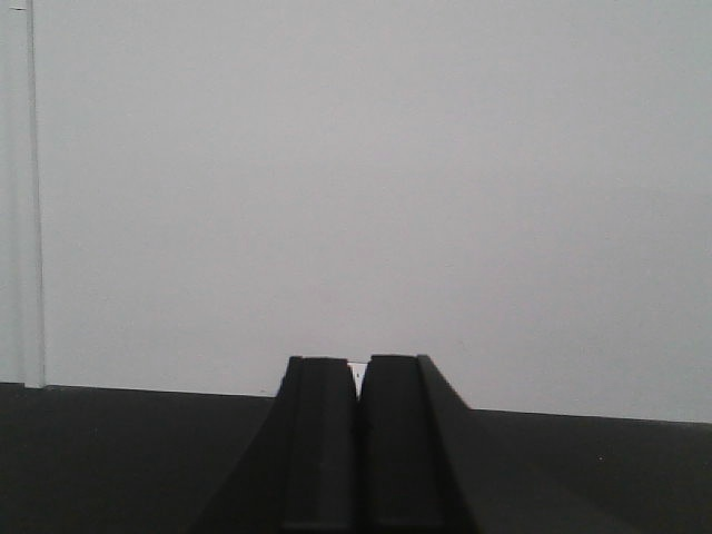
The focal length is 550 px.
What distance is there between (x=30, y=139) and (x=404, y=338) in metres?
0.640

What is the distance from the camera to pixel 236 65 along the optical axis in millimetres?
809

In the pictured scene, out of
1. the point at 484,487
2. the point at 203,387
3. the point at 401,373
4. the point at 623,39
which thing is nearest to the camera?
the point at 484,487

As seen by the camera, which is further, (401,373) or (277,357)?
(277,357)

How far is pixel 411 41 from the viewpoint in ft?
2.647

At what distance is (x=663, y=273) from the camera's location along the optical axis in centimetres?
86.6

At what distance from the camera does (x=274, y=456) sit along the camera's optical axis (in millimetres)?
82

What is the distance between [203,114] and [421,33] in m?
0.341

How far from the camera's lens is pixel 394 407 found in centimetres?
9.4

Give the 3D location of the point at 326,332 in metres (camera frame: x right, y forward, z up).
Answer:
(-0.048, 0.883, -0.133)

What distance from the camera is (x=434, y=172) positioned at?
0.837m

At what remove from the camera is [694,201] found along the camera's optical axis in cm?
84.5

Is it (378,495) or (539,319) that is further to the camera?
(539,319)

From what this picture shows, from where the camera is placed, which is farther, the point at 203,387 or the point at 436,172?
the point at 203,387

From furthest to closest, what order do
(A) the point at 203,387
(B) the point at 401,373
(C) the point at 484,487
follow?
(A) the point at 203,387
(B) the point at 401,373
(C) the point at 484,487

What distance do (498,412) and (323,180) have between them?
464 mm

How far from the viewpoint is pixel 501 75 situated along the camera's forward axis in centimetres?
81.5

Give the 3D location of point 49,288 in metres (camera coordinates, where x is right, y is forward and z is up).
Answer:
(-0.478, 0.864, -0.061)

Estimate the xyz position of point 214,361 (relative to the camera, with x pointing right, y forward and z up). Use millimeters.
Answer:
(-229, 891, -180)

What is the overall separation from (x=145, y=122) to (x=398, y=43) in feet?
1.286

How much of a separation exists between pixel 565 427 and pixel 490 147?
44.5 cm

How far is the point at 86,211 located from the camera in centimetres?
84.3

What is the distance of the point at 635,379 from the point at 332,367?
934mm
